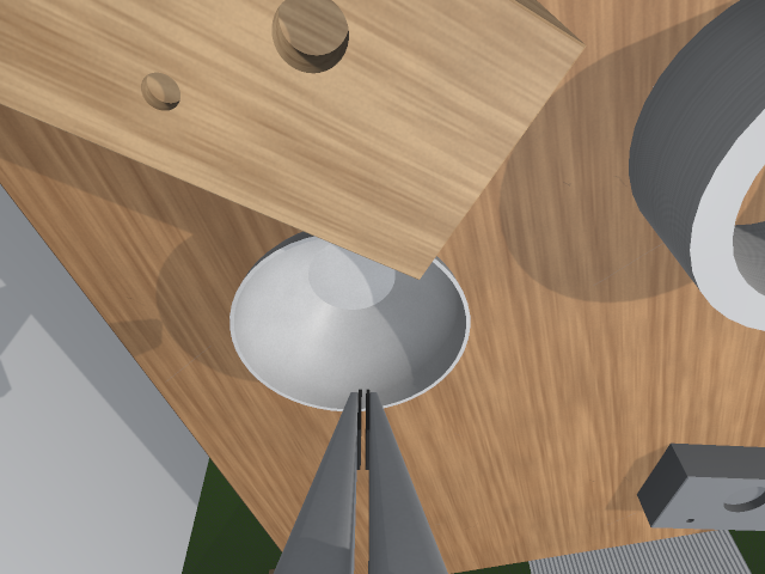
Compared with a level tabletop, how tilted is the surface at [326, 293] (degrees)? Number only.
1
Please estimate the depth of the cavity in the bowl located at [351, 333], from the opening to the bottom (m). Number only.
0.033
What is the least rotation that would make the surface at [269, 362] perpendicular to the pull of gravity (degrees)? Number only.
68
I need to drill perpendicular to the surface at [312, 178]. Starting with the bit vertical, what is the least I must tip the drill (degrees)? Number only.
0
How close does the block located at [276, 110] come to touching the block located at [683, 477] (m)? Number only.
0.215
